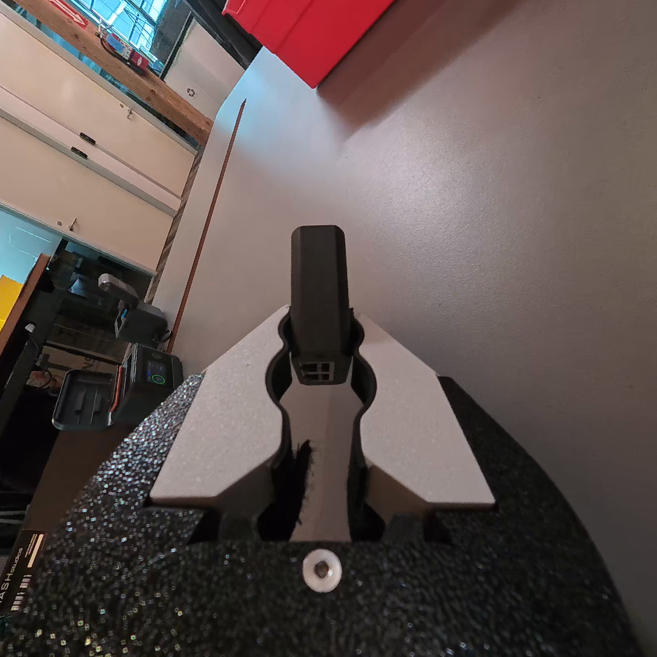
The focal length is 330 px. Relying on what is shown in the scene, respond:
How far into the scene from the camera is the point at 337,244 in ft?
0.409

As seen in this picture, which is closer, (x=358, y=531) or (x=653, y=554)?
(x=653, y=554)

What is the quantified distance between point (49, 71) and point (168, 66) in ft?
4.315

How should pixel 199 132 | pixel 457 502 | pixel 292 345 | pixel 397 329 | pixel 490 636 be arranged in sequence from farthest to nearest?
pixel 199 132 > pixel 397 329 > pixel 292 345 > pixel 457 502 > pixel 490 636

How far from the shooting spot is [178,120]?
323.5 cm

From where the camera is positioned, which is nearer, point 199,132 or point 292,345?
point 292,345

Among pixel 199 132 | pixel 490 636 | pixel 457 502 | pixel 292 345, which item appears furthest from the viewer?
pixel 199 132

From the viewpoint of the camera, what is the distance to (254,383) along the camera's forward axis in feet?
0.296

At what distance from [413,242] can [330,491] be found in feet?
0.432

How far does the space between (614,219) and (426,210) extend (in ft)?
0.269

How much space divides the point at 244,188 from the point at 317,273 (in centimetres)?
35.9

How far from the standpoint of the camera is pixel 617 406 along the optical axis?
0.311 feet

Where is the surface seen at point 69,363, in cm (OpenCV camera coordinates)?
(-263.3, 36.5, 321.1)

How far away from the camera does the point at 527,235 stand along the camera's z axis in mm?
133

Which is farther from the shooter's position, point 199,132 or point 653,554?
point 199,132

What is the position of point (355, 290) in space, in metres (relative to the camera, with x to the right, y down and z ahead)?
(0.015, -0.022, 0.194)

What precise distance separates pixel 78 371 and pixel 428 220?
34.9 cm

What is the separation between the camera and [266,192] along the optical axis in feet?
1.182

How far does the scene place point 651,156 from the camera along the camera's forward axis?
0.114 meters

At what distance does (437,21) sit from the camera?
0.241 meters

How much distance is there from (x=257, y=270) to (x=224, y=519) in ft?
0.873

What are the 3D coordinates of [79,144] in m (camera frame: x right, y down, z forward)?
(-2.791, -2.049, 3.670)

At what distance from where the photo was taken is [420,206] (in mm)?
182
